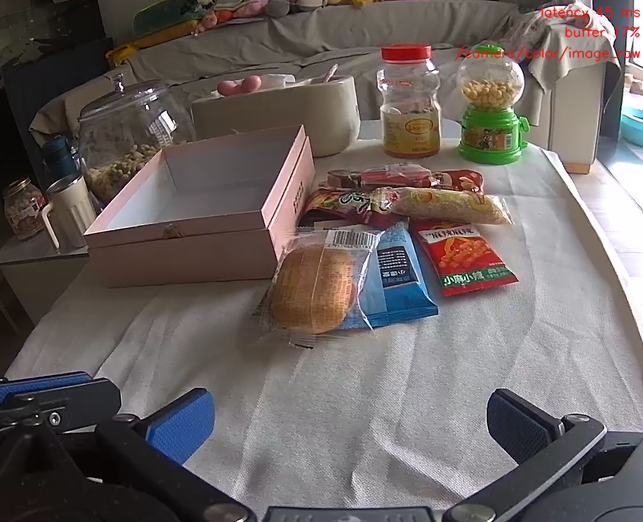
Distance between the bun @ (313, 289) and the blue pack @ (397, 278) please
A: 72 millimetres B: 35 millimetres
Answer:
A
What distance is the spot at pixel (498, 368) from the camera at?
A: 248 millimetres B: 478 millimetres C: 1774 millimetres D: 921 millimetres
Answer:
A
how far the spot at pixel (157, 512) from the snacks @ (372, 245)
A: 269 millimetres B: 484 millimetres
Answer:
A
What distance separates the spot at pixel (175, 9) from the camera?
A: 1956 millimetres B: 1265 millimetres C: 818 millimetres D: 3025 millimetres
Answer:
A
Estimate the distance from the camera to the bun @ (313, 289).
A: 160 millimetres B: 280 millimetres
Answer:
B
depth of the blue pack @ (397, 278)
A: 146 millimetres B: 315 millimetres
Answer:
B
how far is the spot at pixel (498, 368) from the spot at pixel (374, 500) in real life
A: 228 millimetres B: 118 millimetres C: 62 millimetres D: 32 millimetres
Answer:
B
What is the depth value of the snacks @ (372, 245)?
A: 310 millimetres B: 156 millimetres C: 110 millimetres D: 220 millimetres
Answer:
A
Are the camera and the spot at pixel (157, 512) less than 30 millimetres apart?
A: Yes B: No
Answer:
B
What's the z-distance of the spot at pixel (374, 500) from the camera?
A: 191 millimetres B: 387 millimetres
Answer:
A
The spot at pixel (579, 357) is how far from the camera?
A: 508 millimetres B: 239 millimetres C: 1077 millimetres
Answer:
B
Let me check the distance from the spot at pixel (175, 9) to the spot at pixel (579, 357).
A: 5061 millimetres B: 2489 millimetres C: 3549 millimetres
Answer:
B
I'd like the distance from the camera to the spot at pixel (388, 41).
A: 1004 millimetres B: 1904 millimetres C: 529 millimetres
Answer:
B
